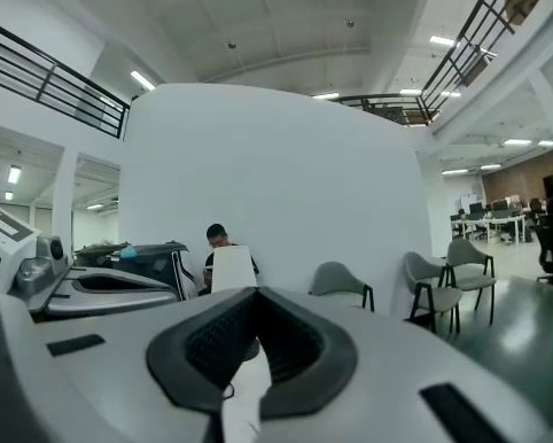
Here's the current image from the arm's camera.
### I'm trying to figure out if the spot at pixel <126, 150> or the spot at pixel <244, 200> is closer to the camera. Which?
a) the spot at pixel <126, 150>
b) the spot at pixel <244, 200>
b

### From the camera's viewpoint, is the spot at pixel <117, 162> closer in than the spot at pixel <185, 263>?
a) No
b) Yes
a

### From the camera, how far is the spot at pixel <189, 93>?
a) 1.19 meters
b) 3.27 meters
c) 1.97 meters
c

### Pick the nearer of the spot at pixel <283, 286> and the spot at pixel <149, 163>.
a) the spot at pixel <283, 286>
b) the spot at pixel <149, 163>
a

